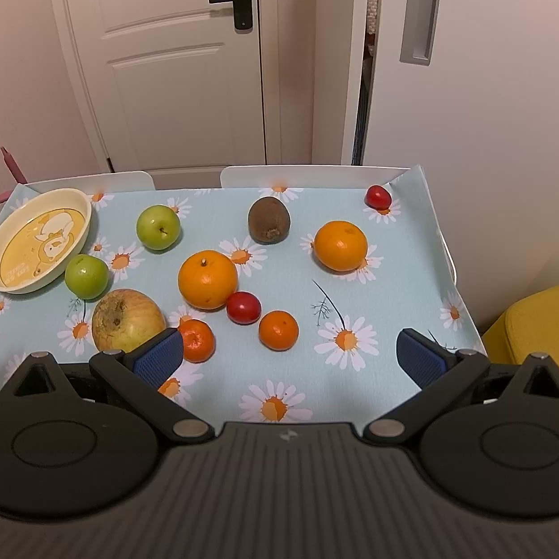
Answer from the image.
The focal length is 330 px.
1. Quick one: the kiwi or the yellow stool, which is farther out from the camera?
The yellow stool
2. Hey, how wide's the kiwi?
~50 millimetres
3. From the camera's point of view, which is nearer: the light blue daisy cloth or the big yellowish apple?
The big yellowish apple
